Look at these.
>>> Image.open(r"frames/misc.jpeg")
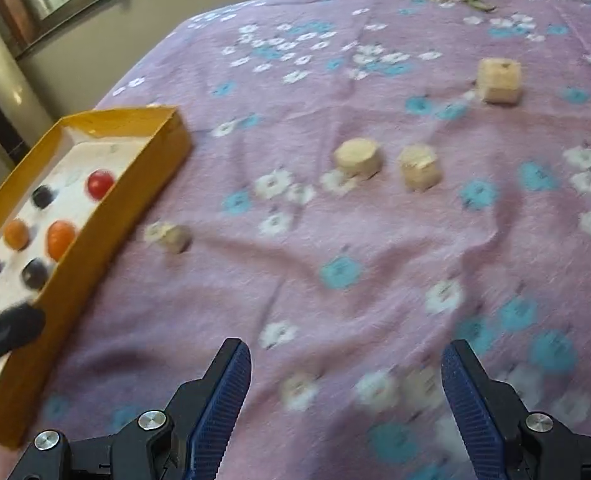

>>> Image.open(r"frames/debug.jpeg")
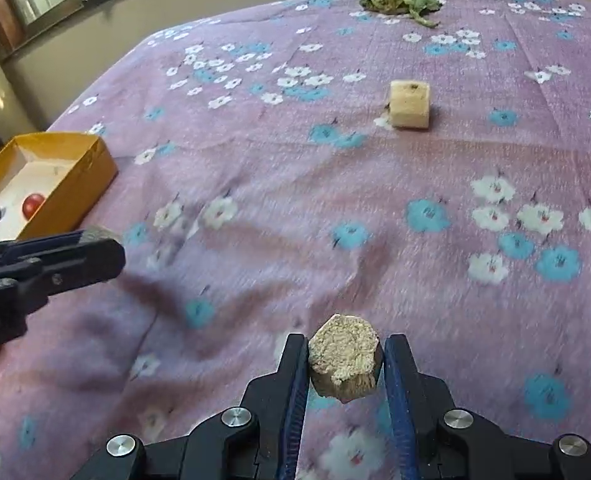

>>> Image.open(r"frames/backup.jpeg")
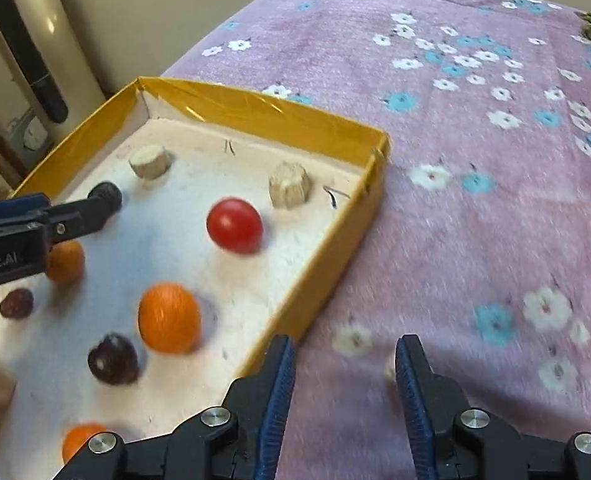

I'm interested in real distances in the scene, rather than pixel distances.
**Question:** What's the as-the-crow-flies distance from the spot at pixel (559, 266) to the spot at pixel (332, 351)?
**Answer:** approx. 132 millimetres

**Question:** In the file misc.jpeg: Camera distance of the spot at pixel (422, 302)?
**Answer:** approx. 177 millimetres

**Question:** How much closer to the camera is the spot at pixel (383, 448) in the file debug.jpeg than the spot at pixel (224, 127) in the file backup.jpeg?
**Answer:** 140 millimetres

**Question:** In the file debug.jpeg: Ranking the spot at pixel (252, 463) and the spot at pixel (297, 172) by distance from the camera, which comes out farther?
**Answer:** the spot at pixel (297, 172)

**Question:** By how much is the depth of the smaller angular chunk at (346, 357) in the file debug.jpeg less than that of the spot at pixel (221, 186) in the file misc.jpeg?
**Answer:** 172 millimetres

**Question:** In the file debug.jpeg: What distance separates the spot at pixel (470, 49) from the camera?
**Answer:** approx. 326 millimetres

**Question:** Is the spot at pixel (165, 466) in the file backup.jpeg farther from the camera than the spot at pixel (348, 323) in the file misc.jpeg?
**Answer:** no

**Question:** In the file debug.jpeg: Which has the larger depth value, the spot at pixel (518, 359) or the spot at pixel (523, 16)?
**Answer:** the spot at pixel (523, 16)

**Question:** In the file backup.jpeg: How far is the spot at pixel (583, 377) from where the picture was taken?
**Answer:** approx. 136 millimetres

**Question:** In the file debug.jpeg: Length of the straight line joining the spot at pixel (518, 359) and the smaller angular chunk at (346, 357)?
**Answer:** approx. 90 millimetres

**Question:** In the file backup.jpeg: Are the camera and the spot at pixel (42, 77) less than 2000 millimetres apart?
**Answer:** yes

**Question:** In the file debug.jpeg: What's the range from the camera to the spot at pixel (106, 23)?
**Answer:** approx. 1274 millimetres

